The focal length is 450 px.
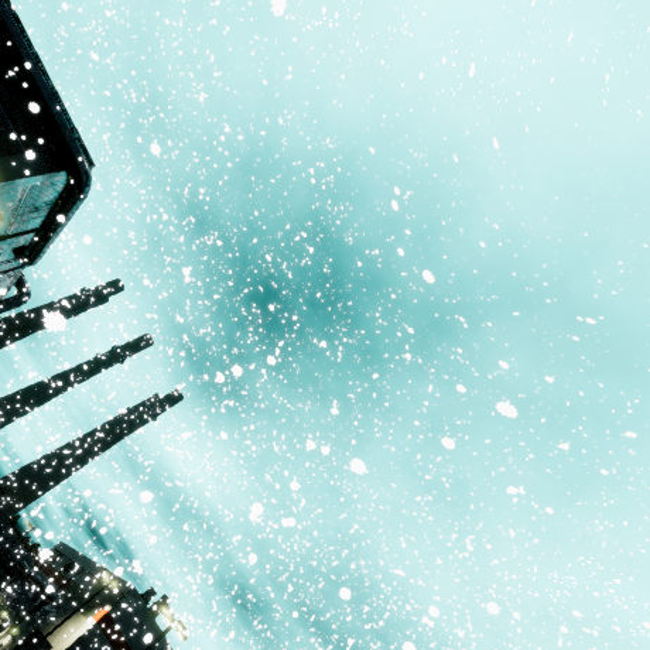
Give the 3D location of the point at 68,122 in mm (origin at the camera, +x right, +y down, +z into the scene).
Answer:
(-11770, -9083, 20081)

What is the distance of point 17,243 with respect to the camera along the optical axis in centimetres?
2628

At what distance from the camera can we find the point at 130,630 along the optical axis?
3390 centimetres

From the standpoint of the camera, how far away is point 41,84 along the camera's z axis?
60.0ft

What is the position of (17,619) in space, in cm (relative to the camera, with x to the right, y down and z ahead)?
(-2787, 2653, 3702)

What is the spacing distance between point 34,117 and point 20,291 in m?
21.4

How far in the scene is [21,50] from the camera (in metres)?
18.0

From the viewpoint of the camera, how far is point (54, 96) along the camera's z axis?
19864mm

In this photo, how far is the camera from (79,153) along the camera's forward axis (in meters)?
18.9

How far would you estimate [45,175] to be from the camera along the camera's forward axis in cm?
1889

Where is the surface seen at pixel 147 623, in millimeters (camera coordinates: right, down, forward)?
(-14813, 24600, 34653)

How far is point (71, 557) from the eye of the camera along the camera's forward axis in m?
44.8

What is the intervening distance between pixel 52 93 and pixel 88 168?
4047 millimetres

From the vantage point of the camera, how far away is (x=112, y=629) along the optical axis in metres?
33.0

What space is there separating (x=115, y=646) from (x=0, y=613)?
16.6 meters
